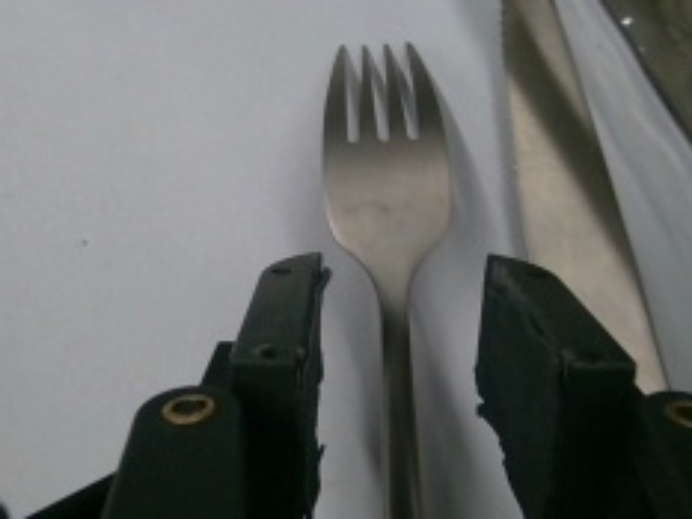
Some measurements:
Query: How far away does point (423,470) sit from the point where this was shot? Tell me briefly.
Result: Close to 0.122 m.
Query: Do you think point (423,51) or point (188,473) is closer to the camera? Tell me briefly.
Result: That would be point (188,473).
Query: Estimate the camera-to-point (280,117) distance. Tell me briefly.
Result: It's about 0.146 m away.
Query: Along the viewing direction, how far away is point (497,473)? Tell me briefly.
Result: Estimated at 0.122 m.
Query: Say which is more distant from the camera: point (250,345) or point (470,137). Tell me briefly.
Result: Point (470,137).
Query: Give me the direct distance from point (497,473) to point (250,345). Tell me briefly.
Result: Around 0.067 m, point to point.
